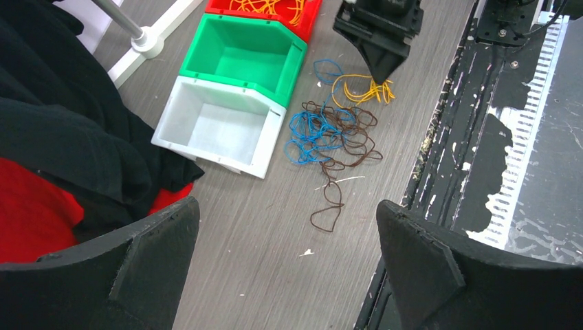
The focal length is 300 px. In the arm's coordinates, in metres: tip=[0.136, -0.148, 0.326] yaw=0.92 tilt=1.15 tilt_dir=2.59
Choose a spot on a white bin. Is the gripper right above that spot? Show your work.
White bin: pixel (221, 120)
Going straight down, the gripper lands at: (334, 232)
Offset right in the picture ≈ -0.193 m
Offset up in the picture ≈ 0.200 m
Picture right, in the arm's axes = (cos(yaw), sin(yaw)) = (cos(0.92), sin(0.92)) = (0.606, 0.796)
Picture up, in the arm's axes = (-sin(yaw), cos(yaw)) = (-0.796, 0.606)
Move = offset right × picture right + offset up × picture up = -0.193 × (0.606, 0.796) + 0.200 × (-0.796, 0.606) = (-0.276, -0.032) m
New position = tip + move = (0.136, -0.148) + (-0.276, -0.032) = (-0.140, -0.180) m
Distance to move = √((-0.276)² + (-0.032)²) = 0.278 m
Lined up (within 0.02 m)? 0.278 ≥ 0.02, so no
